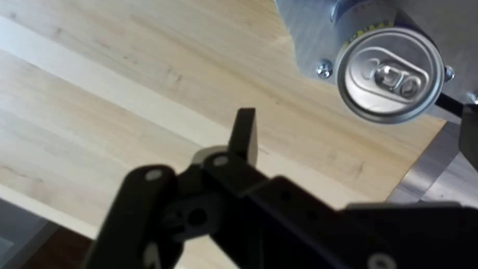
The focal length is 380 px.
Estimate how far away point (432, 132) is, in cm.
36.2
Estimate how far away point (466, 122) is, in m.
0.158
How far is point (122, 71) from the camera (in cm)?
37.6
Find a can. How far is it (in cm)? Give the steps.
Position in the image: (390, 70)
Edge pixels: (337, 58), (438, 51)
Size in pixels = sqrt((438 - 337)**2 + (58 - 51)**2) = 101 px
Real size ~ 5.3 cm
Distance = focal length * real size / size in pixels = 380 * 5.3 / 101 = 19.9 cm
